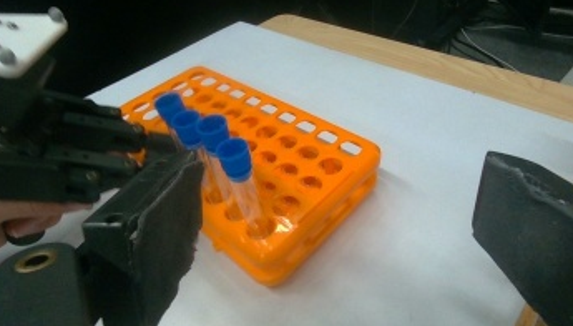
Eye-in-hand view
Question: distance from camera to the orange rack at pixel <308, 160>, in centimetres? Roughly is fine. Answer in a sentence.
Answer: Seen from the camera, the orange rack at pixel <308, 160> lies at a depth of 26 centimetres.

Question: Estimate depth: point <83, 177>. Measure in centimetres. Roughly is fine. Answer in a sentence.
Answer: The camera's distance to point <83, 177> comes out to 21 centimetres.

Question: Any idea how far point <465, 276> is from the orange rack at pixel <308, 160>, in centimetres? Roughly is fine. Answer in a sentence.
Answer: The straight-line distance between point <465, 276> and the orange rack at pixel <308, 160> is 13 centimetres.

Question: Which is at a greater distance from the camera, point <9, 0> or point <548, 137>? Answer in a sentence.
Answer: Checking point <9, 0> against point <548, 137>, the farther from the camera turns out to be point <9, 0>.

